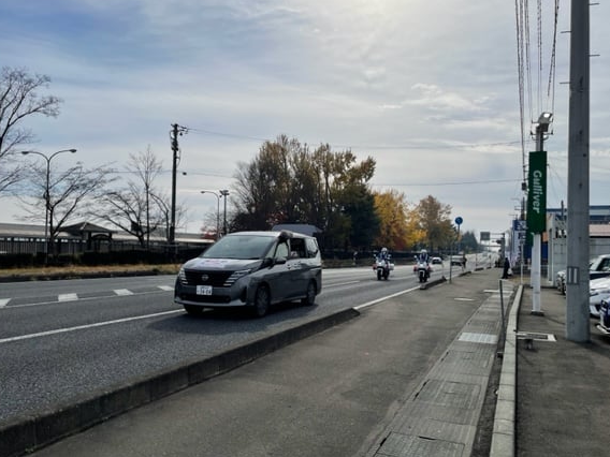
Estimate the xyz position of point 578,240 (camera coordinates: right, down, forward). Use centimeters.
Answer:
(500, 23, 945)

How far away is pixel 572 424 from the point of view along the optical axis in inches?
190

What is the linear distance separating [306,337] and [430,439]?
4.72 meters

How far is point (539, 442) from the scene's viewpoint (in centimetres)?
438

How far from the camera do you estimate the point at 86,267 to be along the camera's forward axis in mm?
26147

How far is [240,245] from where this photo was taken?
38.0 feet

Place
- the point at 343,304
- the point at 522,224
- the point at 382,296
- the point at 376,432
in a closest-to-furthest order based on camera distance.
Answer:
the point at 376,432 → the point at 343,304 → the point at 382,296 → the point at 522,224

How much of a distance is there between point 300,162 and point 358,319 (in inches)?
2115

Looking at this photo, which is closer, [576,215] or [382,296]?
[576,215]

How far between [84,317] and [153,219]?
3917cm

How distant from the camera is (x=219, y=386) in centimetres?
583

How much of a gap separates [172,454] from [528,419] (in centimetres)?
332

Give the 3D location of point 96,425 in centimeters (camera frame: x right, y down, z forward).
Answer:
(-178, 168, 448)

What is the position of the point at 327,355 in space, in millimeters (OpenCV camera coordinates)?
(329, 1892, 7730)

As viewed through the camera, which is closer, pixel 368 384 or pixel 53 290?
pixel 368 384

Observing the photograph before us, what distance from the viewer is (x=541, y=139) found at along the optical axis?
583 inches

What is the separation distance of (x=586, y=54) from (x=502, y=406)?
7478 millimetres

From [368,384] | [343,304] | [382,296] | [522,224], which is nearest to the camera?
[368,384]

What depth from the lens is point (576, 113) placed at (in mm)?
9643

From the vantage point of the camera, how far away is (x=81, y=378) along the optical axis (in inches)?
231

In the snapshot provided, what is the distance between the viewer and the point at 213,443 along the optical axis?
419 centimetres

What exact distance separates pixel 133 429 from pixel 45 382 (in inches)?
71.5
